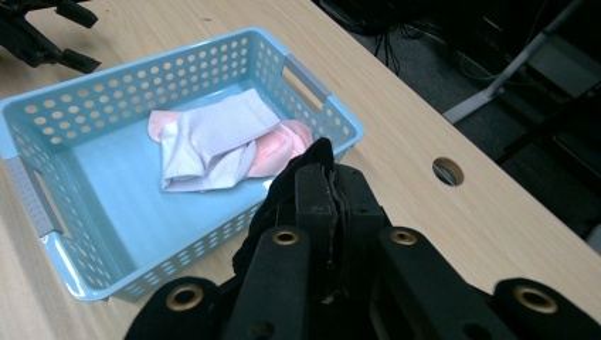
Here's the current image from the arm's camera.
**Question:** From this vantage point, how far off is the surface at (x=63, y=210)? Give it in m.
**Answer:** 0.269 m

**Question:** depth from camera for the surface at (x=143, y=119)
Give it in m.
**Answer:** 0.383 m

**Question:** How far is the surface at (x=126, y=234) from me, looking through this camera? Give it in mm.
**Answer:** 313 mm

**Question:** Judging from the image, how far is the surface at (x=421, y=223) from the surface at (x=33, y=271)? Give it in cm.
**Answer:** 41.8 cm

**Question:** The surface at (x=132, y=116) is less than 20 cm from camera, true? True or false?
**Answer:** false

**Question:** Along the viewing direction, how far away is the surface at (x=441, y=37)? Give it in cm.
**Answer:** 180.5 cm

